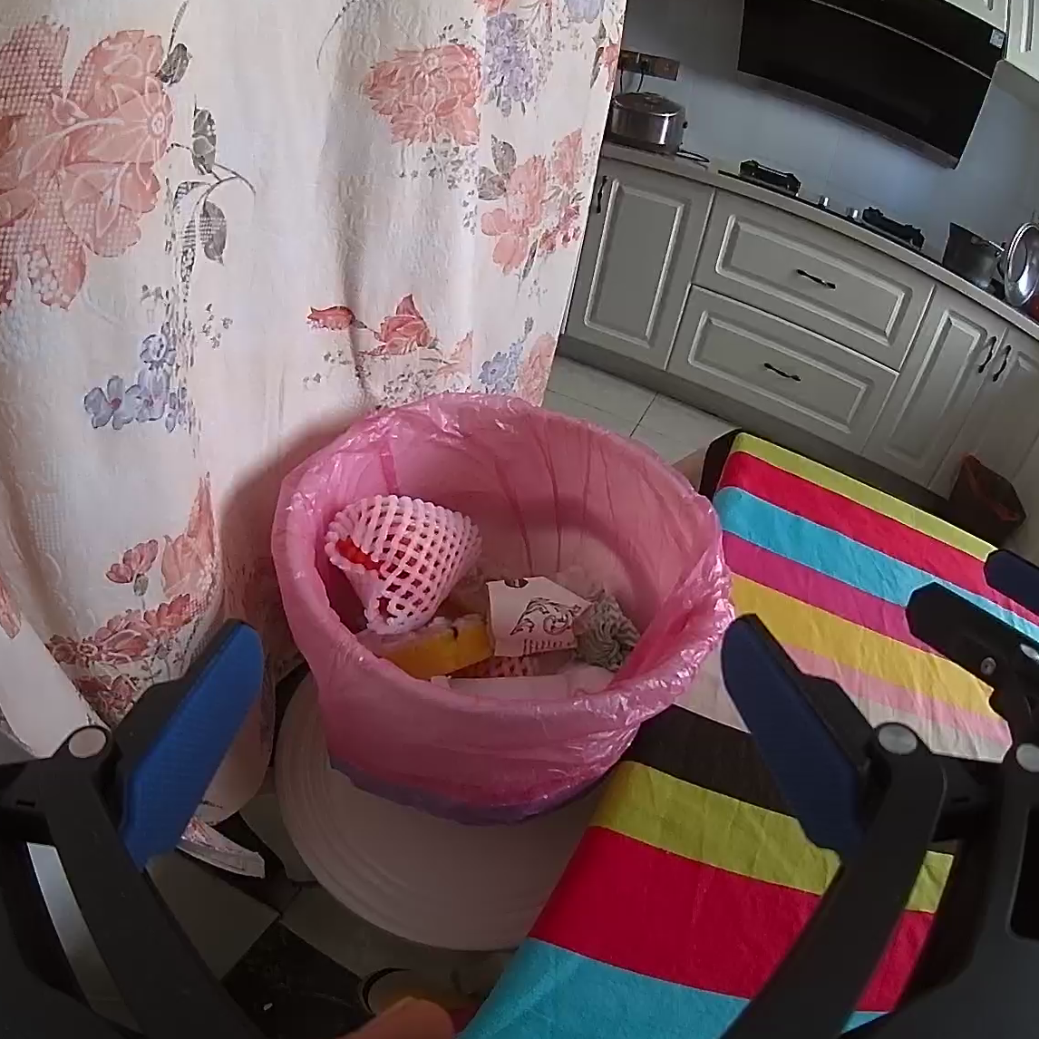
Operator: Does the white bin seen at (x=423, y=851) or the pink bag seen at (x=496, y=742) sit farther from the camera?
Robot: the white bin
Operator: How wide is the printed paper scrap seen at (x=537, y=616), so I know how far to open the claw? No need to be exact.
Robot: ~6 cm
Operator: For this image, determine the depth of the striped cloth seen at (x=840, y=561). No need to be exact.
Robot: ~41 cm
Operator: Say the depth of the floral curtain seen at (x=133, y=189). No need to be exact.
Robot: ~14 cm
